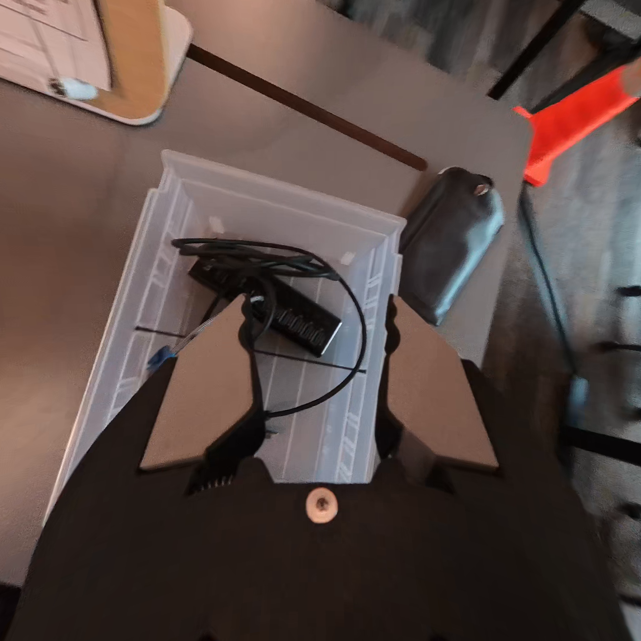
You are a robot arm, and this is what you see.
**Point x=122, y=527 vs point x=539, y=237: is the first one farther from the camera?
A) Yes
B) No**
B

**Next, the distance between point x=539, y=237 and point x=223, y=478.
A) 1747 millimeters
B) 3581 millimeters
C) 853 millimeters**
A

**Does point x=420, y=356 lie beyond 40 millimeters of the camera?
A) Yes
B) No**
A

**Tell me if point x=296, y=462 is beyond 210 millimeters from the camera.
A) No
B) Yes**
B

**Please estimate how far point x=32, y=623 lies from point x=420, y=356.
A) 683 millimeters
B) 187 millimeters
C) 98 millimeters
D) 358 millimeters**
C

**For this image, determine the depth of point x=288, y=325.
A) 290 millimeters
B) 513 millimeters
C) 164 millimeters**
A

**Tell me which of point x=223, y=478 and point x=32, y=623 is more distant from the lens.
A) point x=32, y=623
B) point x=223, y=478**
B

